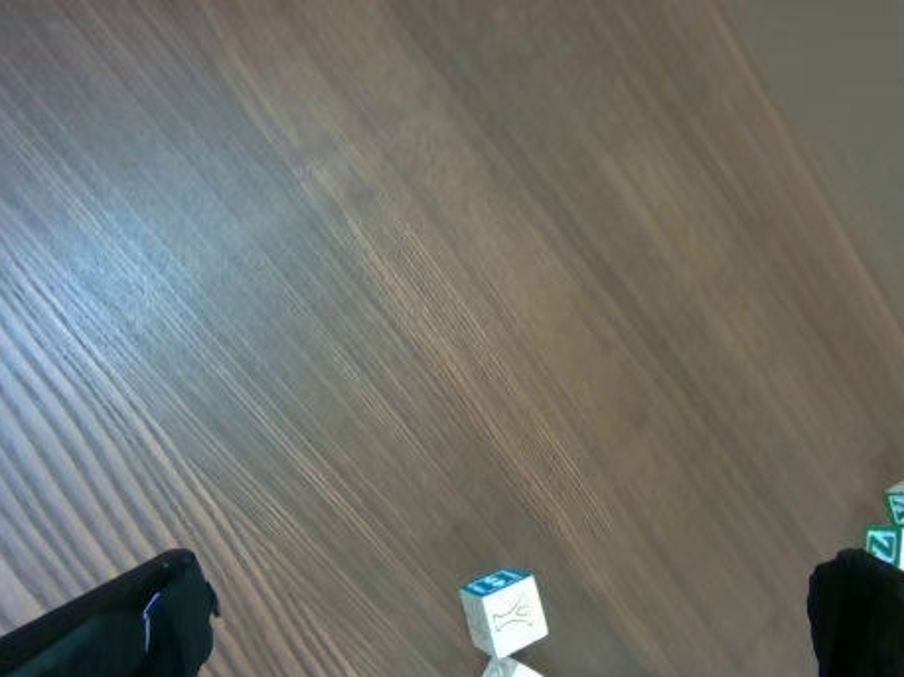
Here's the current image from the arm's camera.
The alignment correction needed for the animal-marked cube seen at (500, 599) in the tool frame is 0.009 meters left and 0.166 meters down.
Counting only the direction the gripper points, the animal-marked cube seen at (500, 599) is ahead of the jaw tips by 0.152 meters.
